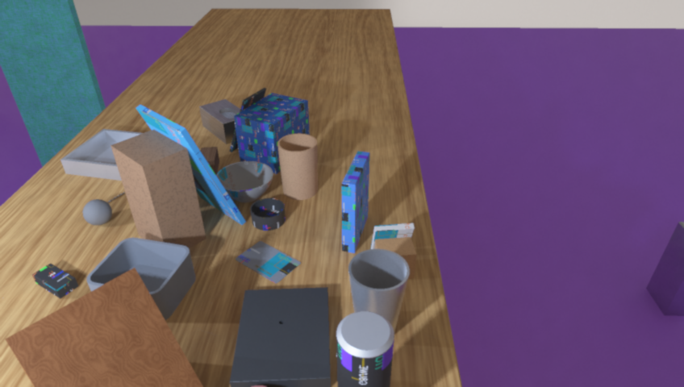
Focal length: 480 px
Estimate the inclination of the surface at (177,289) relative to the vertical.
About 0°.
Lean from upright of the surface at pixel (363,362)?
About 0°.
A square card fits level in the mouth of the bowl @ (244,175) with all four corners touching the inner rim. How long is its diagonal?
About 9.3 cm.
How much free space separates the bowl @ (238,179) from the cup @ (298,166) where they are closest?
About 1.4 cm.
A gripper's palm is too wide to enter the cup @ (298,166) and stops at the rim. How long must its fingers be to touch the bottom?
About 9.2 cm.
